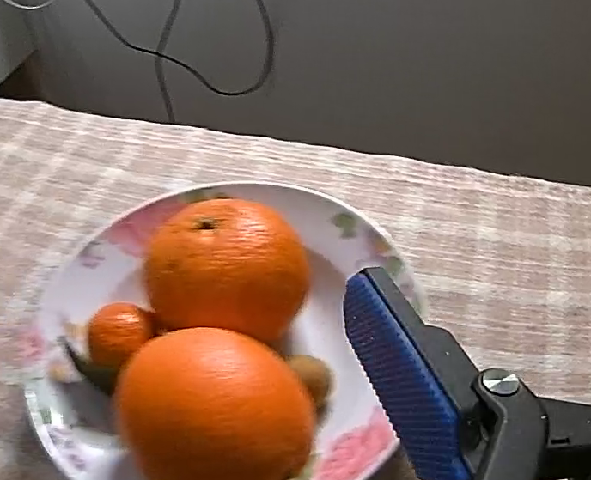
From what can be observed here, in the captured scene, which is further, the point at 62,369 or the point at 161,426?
the point at 62,369

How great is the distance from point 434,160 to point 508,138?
10.4 centimetres

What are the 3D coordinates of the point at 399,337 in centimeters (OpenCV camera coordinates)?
(2.0, 1.9, 9.9)

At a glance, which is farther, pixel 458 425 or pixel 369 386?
pixel 369 386

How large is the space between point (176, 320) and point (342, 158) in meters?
0.17

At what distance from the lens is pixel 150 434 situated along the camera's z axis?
0.16 meters

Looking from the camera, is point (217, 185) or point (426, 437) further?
point (217, 185)

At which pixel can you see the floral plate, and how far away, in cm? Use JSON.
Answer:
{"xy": [360, 227], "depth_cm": 26.2}

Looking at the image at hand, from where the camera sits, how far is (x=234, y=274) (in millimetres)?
211

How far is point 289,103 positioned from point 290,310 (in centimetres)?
48.7

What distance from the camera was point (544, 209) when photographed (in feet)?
0.99

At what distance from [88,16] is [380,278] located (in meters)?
0.66

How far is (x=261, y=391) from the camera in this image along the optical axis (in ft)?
0.54

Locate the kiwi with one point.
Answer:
(310, 377)

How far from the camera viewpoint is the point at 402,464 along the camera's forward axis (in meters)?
0.22

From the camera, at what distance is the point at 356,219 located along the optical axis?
26.4 cm

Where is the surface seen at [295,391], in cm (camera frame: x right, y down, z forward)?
(0.2, 5.1, 17.5)

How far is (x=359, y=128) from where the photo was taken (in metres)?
0.67

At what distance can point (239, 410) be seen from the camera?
0.16m
